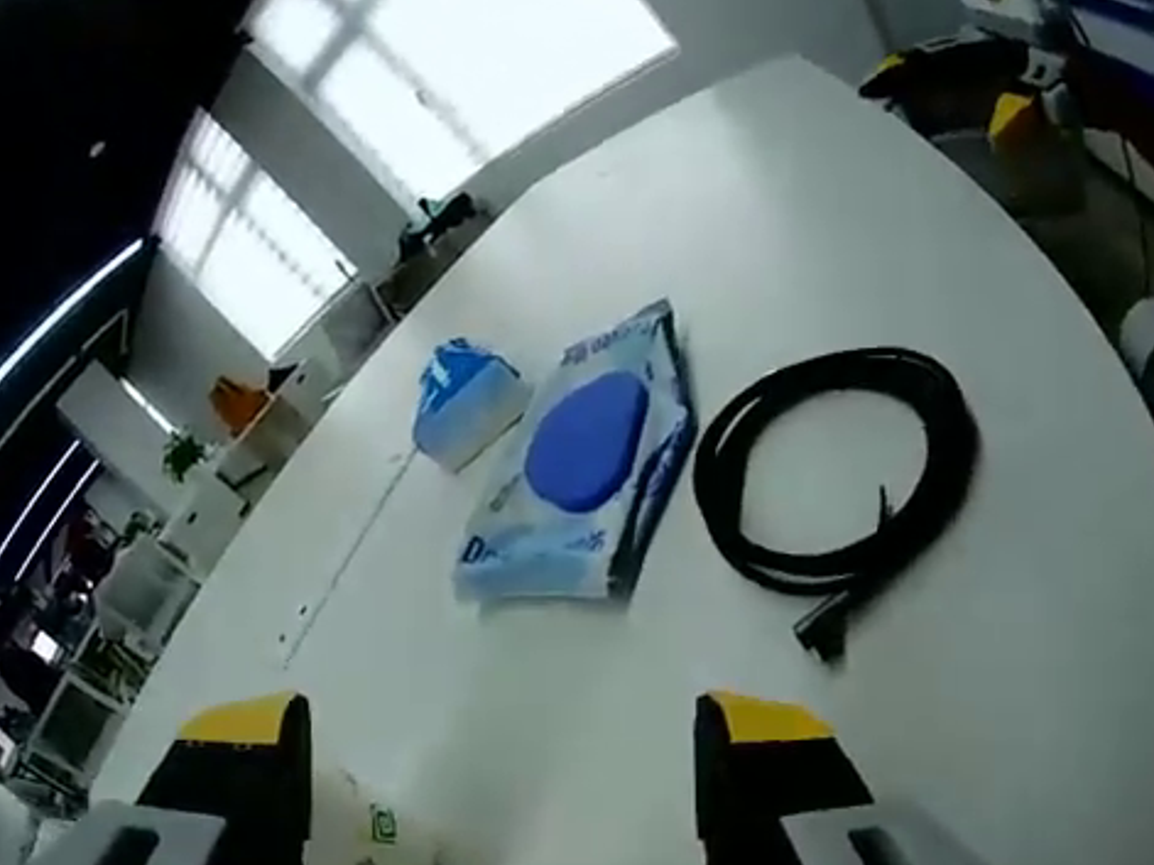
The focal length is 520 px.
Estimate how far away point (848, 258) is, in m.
0.282
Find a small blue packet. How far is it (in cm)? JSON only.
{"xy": [466, 398], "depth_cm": 42.6}
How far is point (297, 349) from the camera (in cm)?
364.5
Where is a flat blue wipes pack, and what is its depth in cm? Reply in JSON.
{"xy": [581, 464], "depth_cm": 30.4}
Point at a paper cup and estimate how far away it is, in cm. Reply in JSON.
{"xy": [366, 851], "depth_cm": 15.2}
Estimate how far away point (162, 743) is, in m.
0.495
